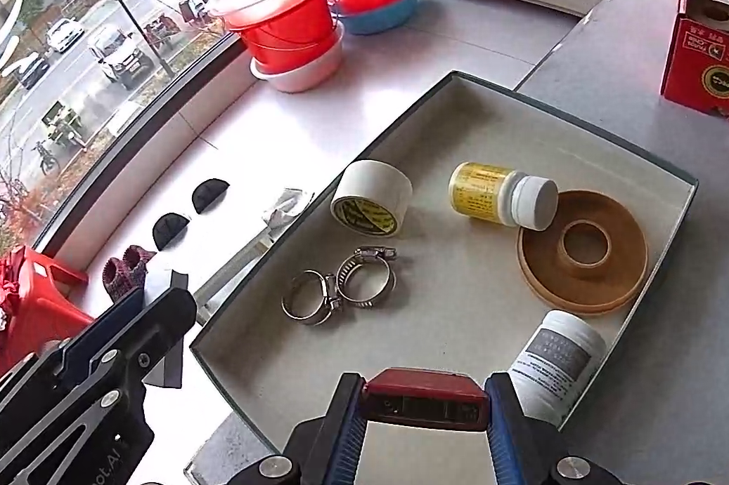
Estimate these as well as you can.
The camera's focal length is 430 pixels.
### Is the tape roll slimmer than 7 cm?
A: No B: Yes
B

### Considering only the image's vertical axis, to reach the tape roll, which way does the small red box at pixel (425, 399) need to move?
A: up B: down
A

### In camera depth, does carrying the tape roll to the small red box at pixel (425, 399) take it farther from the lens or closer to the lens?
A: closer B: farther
A

